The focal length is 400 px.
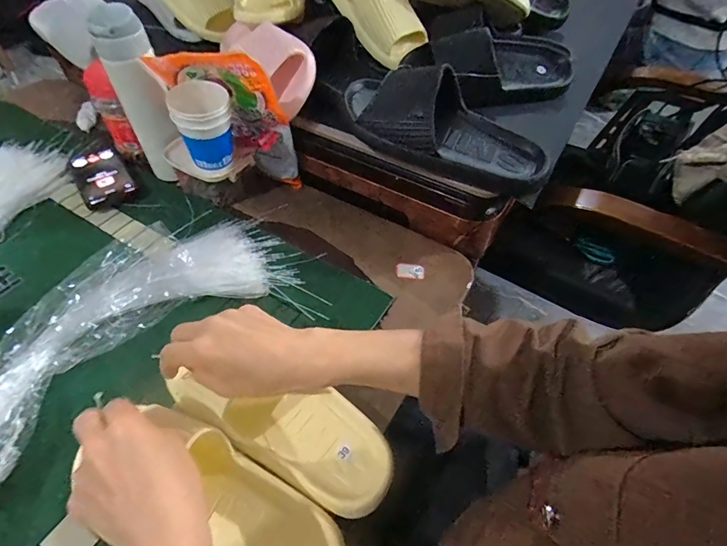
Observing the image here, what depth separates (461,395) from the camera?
331 millimetres

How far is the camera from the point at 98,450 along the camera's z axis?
266 mm

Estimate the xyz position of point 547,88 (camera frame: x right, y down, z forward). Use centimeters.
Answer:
(26.9, -27.0, 59.3)

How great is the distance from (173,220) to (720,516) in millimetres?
623

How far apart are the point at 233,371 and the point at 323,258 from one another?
0.24 metres

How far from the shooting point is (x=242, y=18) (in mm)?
617

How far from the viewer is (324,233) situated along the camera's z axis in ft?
1.88

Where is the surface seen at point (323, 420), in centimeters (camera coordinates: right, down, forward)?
(-3.8, 14.3, 38.3)

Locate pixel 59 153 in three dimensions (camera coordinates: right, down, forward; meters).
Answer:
(-0.502, -0.197, 0.660)

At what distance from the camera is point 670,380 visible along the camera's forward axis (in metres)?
0.24

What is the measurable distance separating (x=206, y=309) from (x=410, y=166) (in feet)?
1.02

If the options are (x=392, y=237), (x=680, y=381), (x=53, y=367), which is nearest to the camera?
(x=680, y=381)

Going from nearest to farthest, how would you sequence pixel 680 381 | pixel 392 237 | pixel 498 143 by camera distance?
pixel 680 381
pixel 498 143
pixel 392 237

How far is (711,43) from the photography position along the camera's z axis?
1.13 metres

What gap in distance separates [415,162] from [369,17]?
0.890 ft

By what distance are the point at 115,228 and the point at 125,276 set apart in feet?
0.61

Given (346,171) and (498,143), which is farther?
(346,171)

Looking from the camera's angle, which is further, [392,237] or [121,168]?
[121,168]

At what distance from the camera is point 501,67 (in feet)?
1.89

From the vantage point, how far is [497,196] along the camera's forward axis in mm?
492

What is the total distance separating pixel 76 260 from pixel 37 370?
18.8 centimetres

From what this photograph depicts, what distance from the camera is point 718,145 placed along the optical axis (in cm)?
73.9
